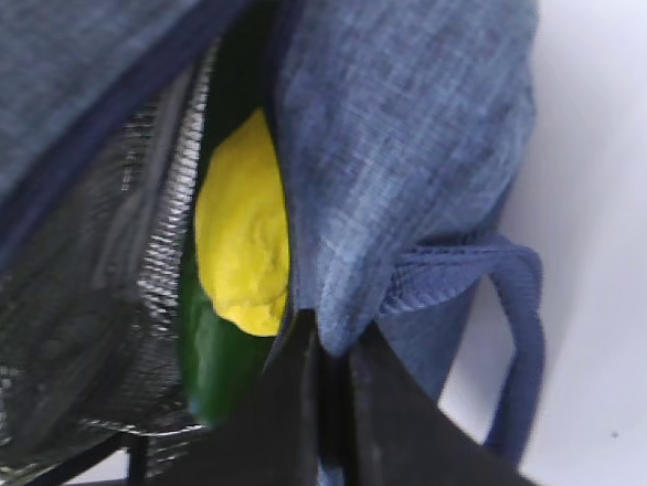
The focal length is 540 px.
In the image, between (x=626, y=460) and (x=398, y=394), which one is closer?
(x=398, y=394)

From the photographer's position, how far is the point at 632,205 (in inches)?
7.00

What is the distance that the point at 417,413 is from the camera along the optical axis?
0.078 metres

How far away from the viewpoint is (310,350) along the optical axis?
97 mm

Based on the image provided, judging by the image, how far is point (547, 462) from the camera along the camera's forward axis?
19.9 centimetres

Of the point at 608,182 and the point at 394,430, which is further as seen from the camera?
the point at 608,182

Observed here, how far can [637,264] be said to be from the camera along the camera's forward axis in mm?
176

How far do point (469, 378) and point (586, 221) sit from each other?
0.257 feet

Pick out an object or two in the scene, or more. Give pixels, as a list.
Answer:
- cucumber [213,363]
- looped handle [510,319]

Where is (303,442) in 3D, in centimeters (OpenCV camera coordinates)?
(-0.3, 2.6, 7.1)

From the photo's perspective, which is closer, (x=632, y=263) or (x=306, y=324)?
(x=306, y=324)

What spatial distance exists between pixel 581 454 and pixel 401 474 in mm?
155

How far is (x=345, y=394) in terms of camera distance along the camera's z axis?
0.094m

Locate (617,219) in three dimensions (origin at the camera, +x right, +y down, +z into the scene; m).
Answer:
(0.099, -0.008, 0.182)

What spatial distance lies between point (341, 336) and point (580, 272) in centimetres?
12.8

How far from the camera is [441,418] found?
77 millimetres

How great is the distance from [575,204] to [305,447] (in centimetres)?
16.1

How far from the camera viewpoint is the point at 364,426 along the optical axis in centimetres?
7.5
